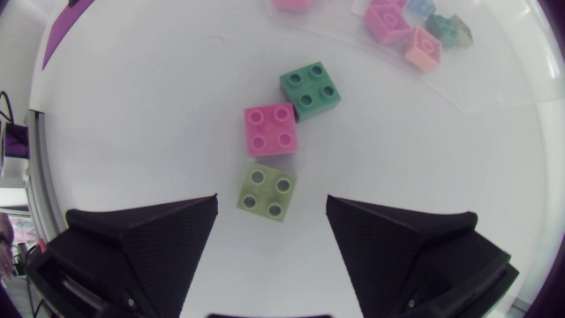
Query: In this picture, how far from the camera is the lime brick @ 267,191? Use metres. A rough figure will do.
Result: 0.12 m
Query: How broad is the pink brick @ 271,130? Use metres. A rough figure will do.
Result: 0.03 m
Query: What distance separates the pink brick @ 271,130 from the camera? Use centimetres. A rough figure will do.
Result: 12 cm
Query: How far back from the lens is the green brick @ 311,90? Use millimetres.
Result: 126 mm
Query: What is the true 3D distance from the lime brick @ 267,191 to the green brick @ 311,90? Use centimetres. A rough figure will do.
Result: 7 cm
